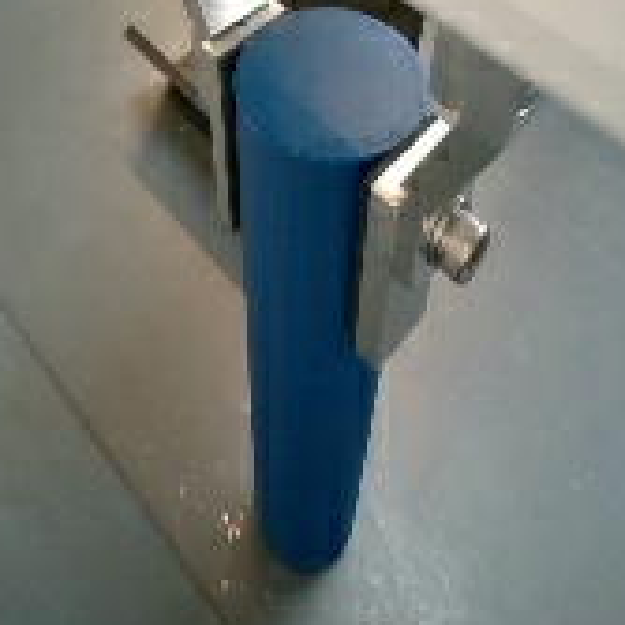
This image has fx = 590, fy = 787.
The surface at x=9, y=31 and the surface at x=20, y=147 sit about 8.5 cm from each other.
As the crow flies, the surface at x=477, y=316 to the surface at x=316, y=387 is 16.4 cm.
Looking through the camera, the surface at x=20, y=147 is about 32.3 cm away.
